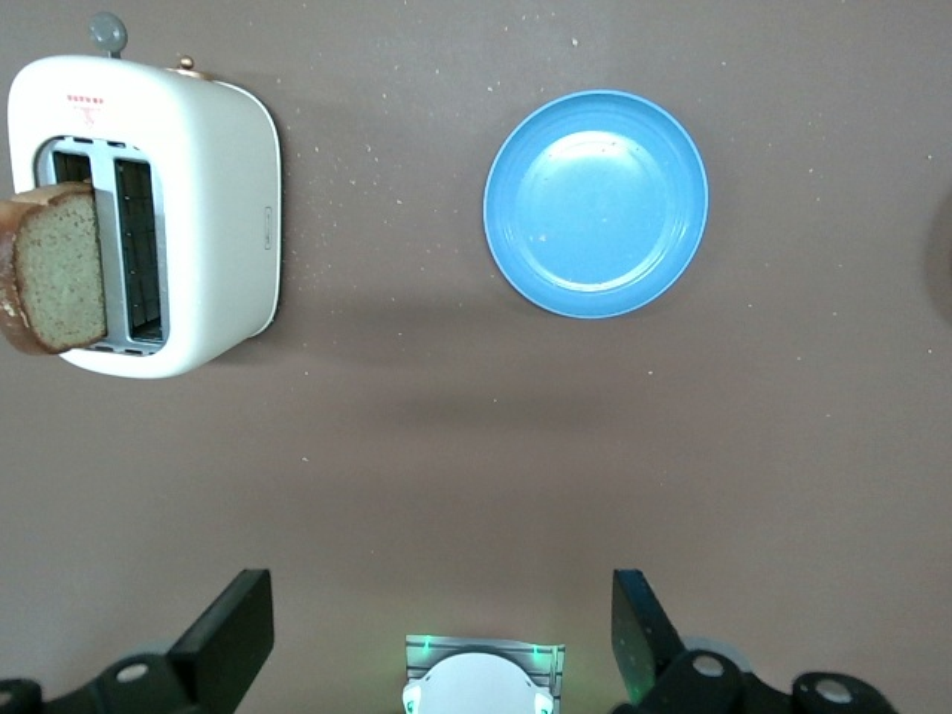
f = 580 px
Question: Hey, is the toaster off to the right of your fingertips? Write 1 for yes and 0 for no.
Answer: 0

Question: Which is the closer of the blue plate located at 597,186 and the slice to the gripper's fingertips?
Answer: the slice

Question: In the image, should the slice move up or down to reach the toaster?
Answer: up

